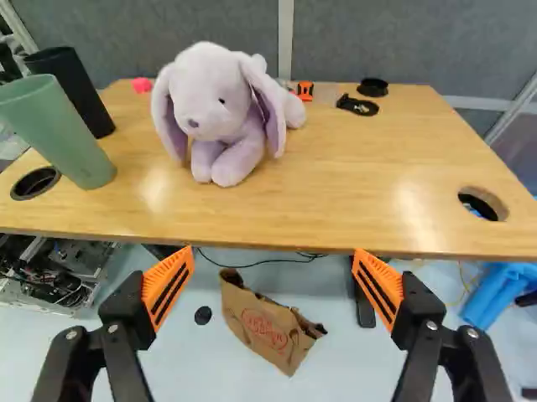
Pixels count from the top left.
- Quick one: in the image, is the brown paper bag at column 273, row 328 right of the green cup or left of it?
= right
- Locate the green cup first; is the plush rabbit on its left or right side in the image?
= right
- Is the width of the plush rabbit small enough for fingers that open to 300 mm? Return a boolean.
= True
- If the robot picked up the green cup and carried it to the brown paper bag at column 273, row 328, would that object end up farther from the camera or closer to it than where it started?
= farther
